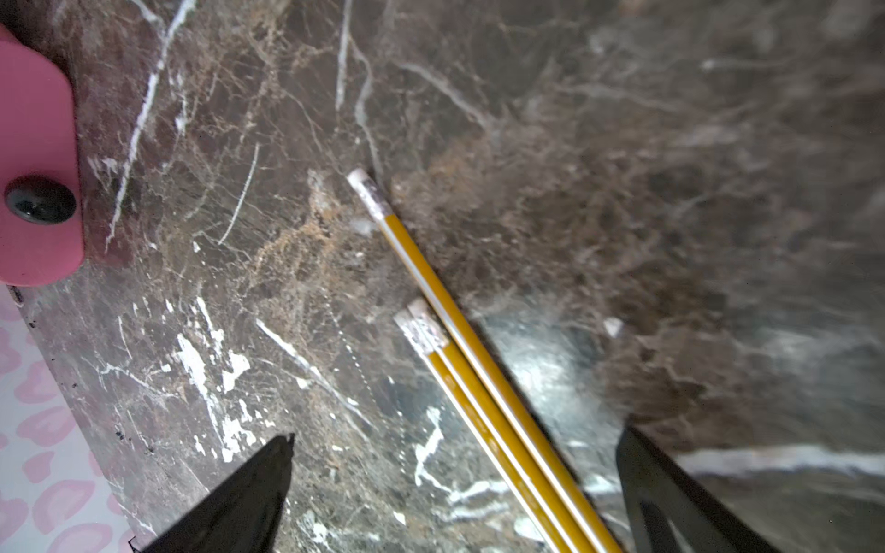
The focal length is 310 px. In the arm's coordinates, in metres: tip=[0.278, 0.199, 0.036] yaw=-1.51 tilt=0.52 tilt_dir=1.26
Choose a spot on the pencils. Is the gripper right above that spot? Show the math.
Pencils: pixel (483, 388)
Going straight down, the gripper lands at: (482, 408)
Offset right in the image ≈ -0.001 m
Offset up in the image ≈ 0.007 m
Image right, in the arm's axes = (cos(yaw), sin(yaw)) = (cos(-1.51), sin(-1.51)) = (0.061, -0.998)
Image up, in the arm's axes = (-sin(yaw), cos(yaw)) = (0.998, 0.061)
Move = offset right × image right + offset up × image up = -0.001 × (0.061, -0.998) + 0.007 × (0.998, 0.061) = (0.007, 0.001) m
Goal = tip + move = (0.278, 0.199) + (0.007, 0.001) = (0.285, 0.200) m
Distance to move = √(0.007² + 0.001²) = 0.007 m
Lined up (within 0.02 m)? 0.007 < 0.02, so yes
